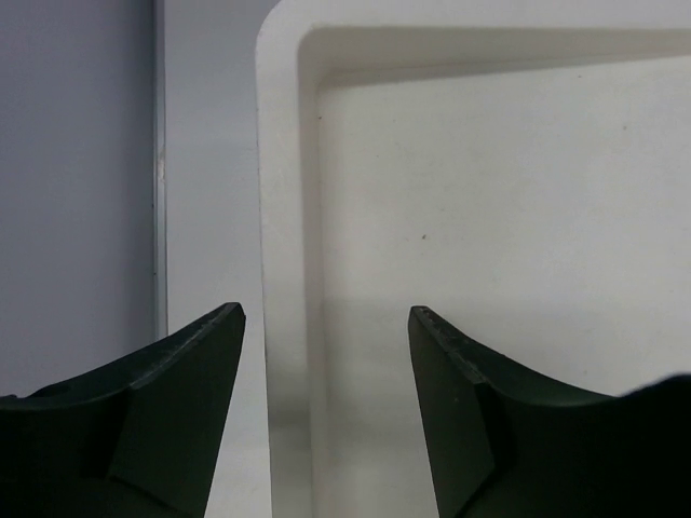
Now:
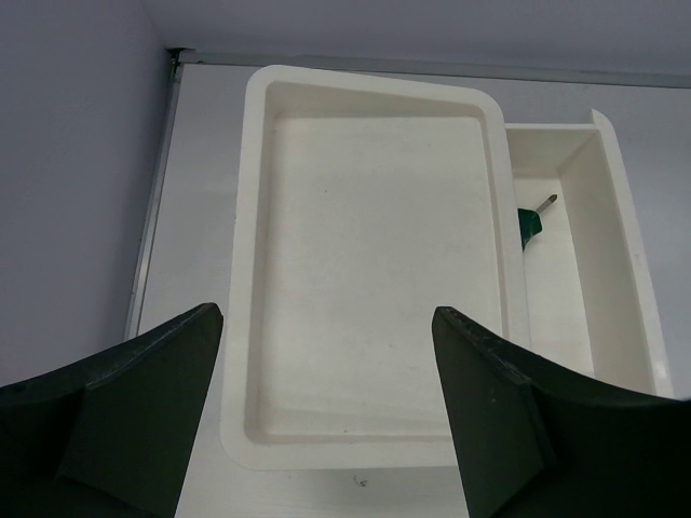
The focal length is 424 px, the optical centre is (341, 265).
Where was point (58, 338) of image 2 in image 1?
[72, 362]
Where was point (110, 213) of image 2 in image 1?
[104, 184]
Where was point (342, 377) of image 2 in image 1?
out of view
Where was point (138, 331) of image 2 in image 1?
[169, 323]
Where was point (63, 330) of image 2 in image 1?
[75, 352]
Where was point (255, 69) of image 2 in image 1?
out of view
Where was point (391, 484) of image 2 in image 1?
hidden
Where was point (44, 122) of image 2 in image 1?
out of view
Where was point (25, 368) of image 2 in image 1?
hidden
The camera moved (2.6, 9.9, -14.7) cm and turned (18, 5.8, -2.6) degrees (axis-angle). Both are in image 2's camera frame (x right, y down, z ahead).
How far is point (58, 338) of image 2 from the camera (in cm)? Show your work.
Same point in image 1: (72, 362)
Lens distortion: small
Without the rotation = (72, 362) rotated by (-18, -5.8, 2.6) degrees = (-45, 517)
Disparity in y = 517 - 338 = 179 px
Pixels from centre = 517 - 265 = 252 px
Depth = (focal length × move down - pixels from centre × move ahead) / disparity = (424 × 9.9 - 252 × (-14.7)) / 179 = (4197.6 - (-3704.4)) / 179 = 7902 / 179 = 44.1 cm
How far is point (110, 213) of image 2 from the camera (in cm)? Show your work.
Same point in image 1: (104, 184)
Lens distortion: small
Without the rotation = (104, 184) rotated by (-18, -5.8, 2.6) degrees = (49, 305)
Disparity in y = 305 - 213 = 92 px
Pixels from centre = 305 - 265 = 40 px
Depth = (focal length × move down - pixels from centre × move ahead) / disparity = (424 × 9.9 - 40 × (-14.7)) / 92 = (4197.6 - (-588)) / 92 = 4785.6 / 92 = 52.0 cm
